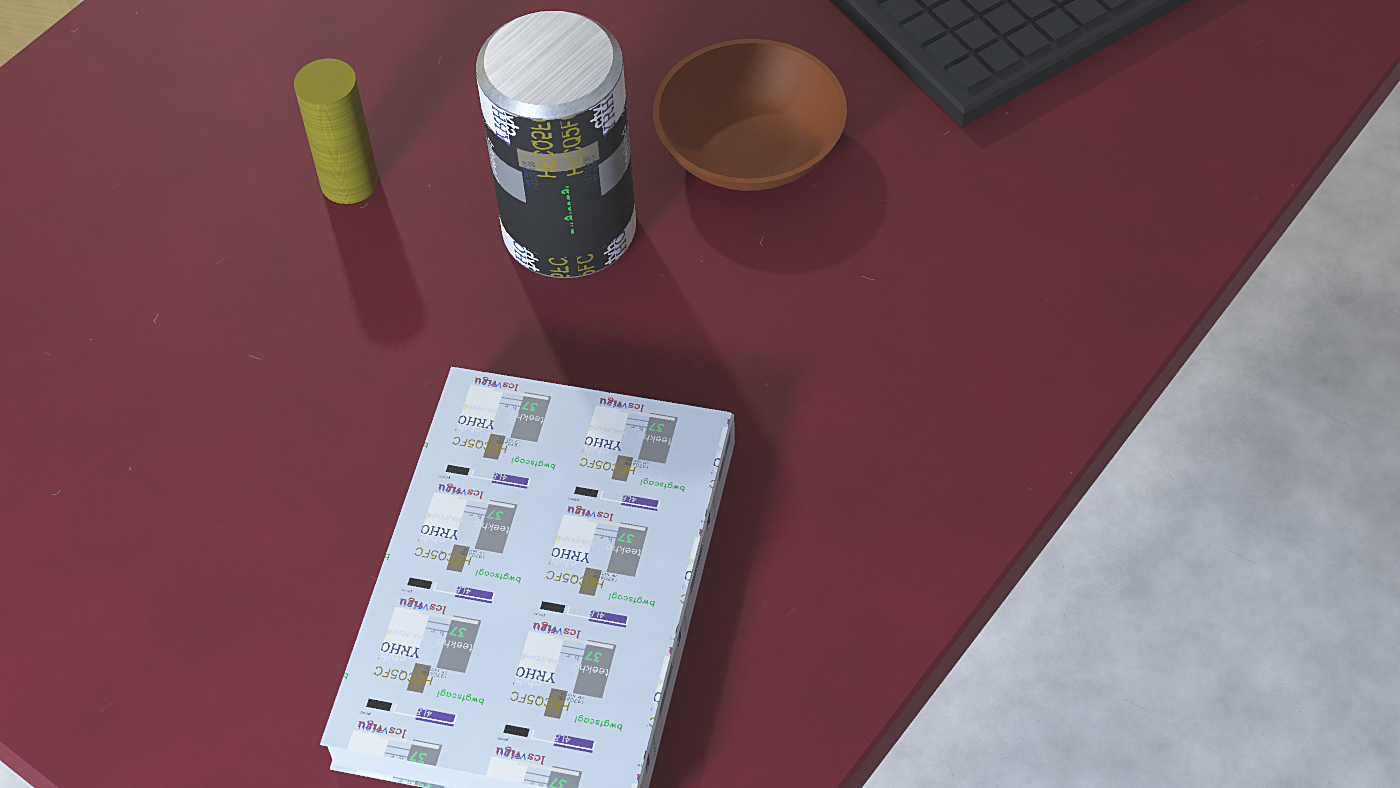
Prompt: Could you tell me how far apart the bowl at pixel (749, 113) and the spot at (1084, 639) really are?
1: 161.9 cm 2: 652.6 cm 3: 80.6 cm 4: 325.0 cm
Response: 3

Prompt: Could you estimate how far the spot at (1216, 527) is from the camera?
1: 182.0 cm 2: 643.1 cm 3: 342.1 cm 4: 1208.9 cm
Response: 1

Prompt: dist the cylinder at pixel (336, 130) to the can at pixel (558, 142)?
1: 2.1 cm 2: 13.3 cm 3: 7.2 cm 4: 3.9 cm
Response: 2

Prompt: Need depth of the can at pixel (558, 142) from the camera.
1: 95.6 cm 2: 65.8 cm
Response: 1

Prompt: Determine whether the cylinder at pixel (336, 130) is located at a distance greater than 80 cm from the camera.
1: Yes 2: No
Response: 1

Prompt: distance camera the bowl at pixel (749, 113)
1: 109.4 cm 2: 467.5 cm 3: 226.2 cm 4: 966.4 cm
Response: 1

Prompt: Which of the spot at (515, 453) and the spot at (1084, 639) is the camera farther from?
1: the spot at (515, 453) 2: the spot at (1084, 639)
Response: 2

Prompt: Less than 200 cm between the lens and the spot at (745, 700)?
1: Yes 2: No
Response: 1

